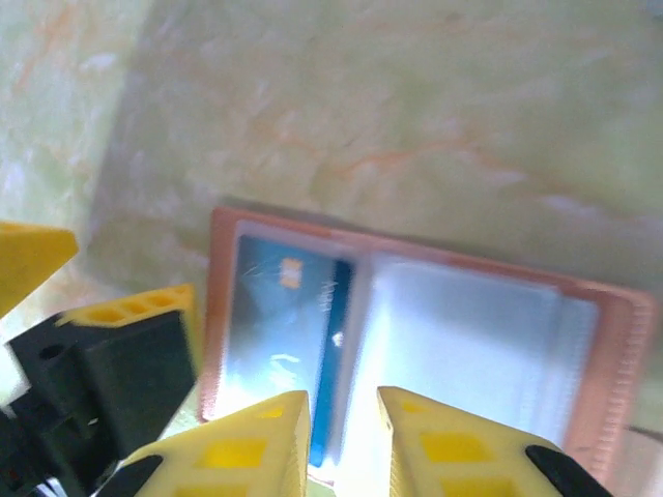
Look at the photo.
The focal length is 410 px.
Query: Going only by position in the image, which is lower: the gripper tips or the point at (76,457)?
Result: The point at (76,457) is lower in the image.
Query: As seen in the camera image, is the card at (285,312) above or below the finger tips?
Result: In the camera image, the card at (285,312) is above the finger tips.
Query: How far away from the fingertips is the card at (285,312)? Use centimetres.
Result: My estimate: 7.2 centimetres.
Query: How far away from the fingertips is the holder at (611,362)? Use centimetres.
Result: My estimate: 8.4 centimetres.
